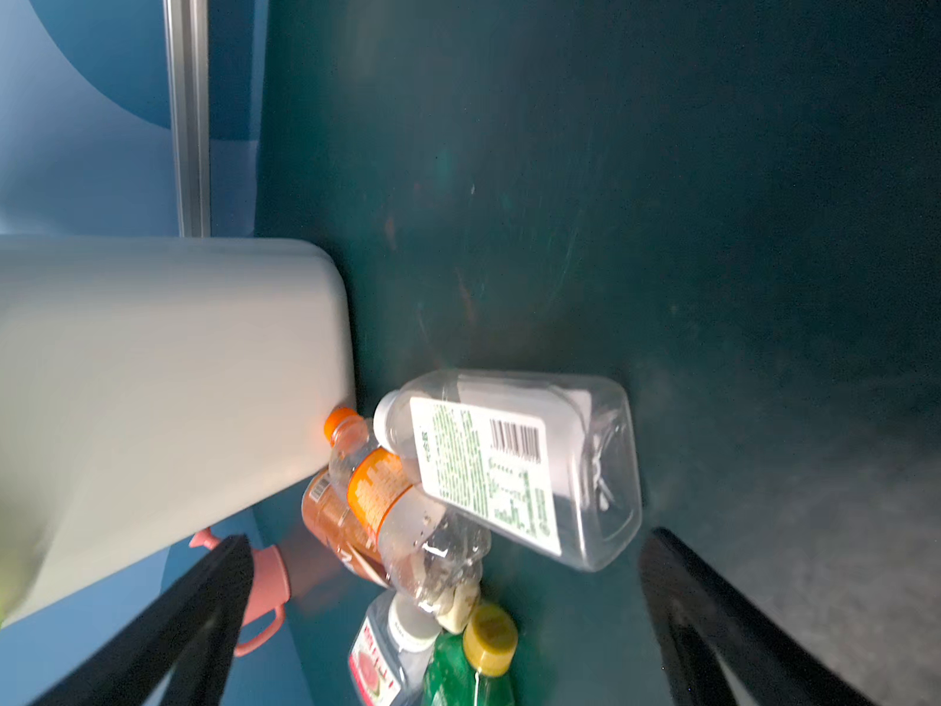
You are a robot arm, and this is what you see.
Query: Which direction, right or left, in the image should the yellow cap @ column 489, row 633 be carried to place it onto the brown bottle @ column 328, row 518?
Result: left
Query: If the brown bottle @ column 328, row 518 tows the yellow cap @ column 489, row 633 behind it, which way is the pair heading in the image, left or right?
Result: left
